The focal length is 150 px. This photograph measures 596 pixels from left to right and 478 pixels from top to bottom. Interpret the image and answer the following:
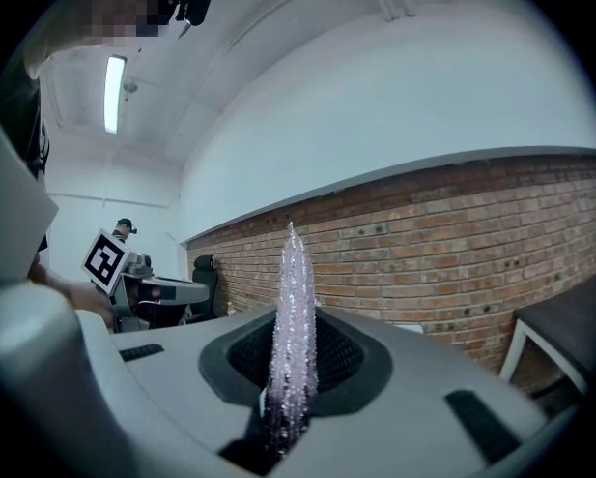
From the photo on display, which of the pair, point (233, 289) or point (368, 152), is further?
point (233, 289)

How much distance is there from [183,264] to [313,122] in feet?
9.800

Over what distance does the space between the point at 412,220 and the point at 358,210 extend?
254mm

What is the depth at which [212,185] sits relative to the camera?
4.535ft

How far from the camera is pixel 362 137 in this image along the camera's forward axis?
53.5cm

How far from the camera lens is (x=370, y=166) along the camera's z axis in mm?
522

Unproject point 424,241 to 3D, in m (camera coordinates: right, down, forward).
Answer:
(0.537, 0.013, 0.509)

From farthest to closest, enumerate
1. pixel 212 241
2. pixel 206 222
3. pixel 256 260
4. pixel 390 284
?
pixel 212 241
pixel 206 222
pixel 256 260
pixel 390 284

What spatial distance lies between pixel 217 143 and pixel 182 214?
153.1 cm

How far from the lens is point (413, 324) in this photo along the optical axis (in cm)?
49.7

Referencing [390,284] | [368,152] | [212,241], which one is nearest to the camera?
[368,152]

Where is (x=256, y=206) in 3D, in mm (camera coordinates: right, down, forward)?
(-270, -210, 919)

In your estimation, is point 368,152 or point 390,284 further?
point 390,284

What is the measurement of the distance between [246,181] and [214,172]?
0.715 meters

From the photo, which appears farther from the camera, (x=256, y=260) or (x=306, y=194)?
(x=256, y=260)

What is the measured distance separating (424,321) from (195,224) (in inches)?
90.73

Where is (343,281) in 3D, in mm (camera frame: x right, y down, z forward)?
(232, 216, 717)

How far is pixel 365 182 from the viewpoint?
0.665m

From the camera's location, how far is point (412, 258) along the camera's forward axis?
53.5 cm

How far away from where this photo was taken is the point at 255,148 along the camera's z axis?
0.967 metres

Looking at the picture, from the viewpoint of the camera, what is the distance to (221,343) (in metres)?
0.050

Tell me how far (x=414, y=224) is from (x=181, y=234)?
3050 mm

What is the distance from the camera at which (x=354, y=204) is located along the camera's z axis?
0.699 m
